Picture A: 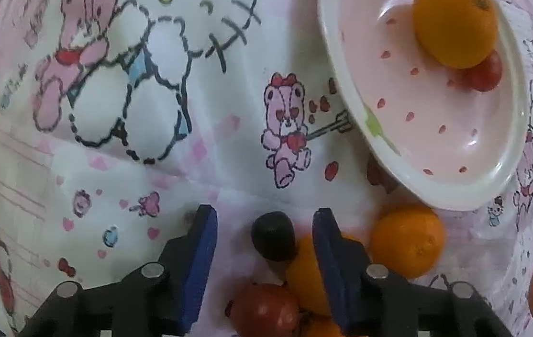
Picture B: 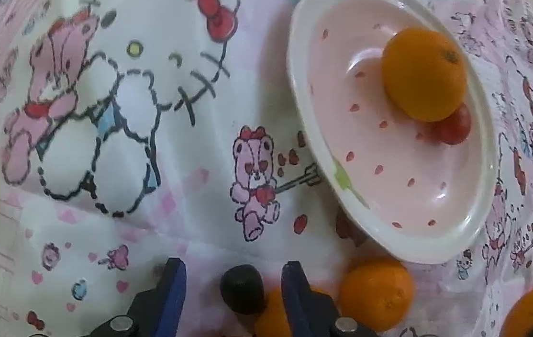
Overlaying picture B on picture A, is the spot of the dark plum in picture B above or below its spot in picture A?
Below

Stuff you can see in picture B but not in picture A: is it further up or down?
Up

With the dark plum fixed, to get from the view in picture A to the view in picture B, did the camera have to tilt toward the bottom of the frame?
No

